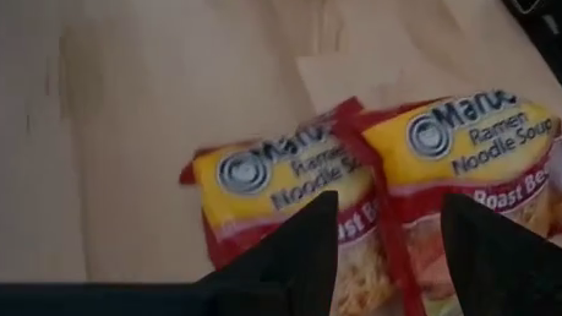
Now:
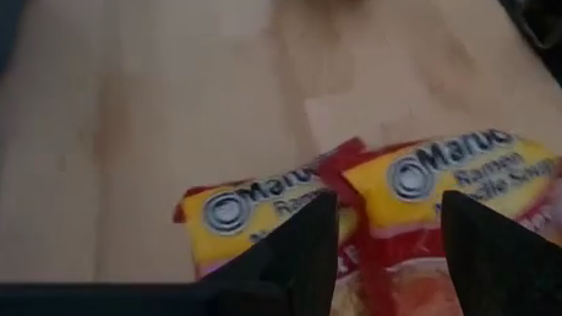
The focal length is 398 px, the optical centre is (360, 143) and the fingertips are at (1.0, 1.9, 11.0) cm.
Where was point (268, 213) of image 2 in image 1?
[287, 173]
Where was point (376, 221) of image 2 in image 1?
[394, 179]
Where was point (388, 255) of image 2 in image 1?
[406, 212]
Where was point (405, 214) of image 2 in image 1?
[424, 172]
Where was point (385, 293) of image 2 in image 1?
[402, 249]
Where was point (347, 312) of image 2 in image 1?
[367, 269]
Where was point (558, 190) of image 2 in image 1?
[554, 148]
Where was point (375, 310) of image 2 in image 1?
[392, 265]
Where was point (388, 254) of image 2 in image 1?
[406, 211]
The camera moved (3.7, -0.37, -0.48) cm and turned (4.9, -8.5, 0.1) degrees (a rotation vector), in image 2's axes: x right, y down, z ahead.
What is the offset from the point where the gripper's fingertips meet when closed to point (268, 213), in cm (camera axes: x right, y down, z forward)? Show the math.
Same point in image 1: (287, 173)
Lens distortion: small
Without the rotation = (287, 173) rotated by (-4.9, 8.5, -0.1) degrees = (347, 207)
Parallax in x = 347 - 268 = 79 px
Pixels from centre = 347 - 360 = -13 px
Depth = (focal length · move right - pixels from centre · move ahead) / parallax = (398 · 3.7 - (-13) · (-0.48)) / 79 = (1472.6 - 6.24) / 79 = 1466.36 / 79 = 18.6 cm
Right of the camera = (x - centre x) · depth / focal length = (268 - 360) · 18.6 / 398 = -4.3 cm
Down from the camera = (y - centre y) · depth / focal length = (213 - 143) · 18.6 / 398 = 3.3 cm
From the fingertips = (right, down, depth) - fingertips = (-4.3, 3.3, 18.6) - (1.0, 1.9, 11.0) = (-5.3, 1.4, 7.6) cm
Would the fingertips close on that exact spot? no
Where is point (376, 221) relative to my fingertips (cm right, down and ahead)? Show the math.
Same point in image 1: (394, 179)
Lens distortion: small
Without the rotation = (394, 179) rotated by (-4.9, 8.5, -0.1) degrees = (456, 215)
Parallax in x = 456 - 376 = 80 px
Pixels from centre = 456 - 360 = 96 px
Depth = (focal length · move right - pixels from centre · move ahead) / parallax = (398 · 3.7 - 96 · (-0.48)) / 80 = (1472.6 - (-46.08)) / 80 = 1518.68 / 80 = 19.0 cm
Right of the camera = (x - centre x) · depth / focal length = (376 - 360) · 19.0 / 398 = 0.8 cm
Down from the camera = (y - centre y) · depth / focal length = (221 - 143) · 19.0 / 398 = 3.7 cm
From the fingertips = (right, down, depth) - fingertips = (0.8, 3.7, 19.0) - (1.0, 1.9, 11.0) = (-0.2, 1.8, 8.0) cm
Would the fingertips close on that exact spot? no
